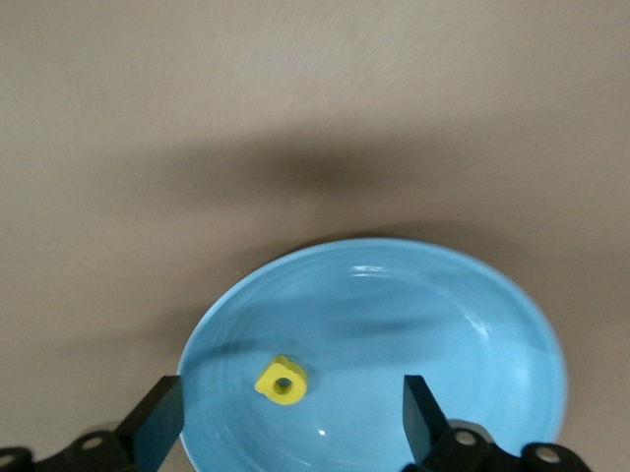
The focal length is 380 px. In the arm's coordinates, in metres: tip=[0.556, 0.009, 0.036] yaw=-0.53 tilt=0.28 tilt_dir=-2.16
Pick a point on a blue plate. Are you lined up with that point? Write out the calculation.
Blue plate: at (366, 312)
Going straight down, the gripper lands at: (299, 330)
Error right in the image ≈ 0.036 m
Error up in the image ≈ 0.010 m
Image right, in the arm's axes = (cos(yaw), sin(yaw)) = (cos(-0.53), sin(-0.53)) = (0.863, -0.506)
Image up, in the arm's axes = (-sin(yaw), cos(yaw)) = (0.506, 0.863)
Move = error right × image right + error up × image up = 0.036 × (0.863, -0.506) + 0.010 × (0.506, 0.863) = (0.036, -0.010) m
Target = tip + move = (0.556, 0.009) + (0.036, -0.010) = (0.592, -0.001) m
Distance to move = √(0.036² + (-0.010)²) = 0.037 m
Lined up (within 0.02 m)? 0.037 ≥ 0.02, so no
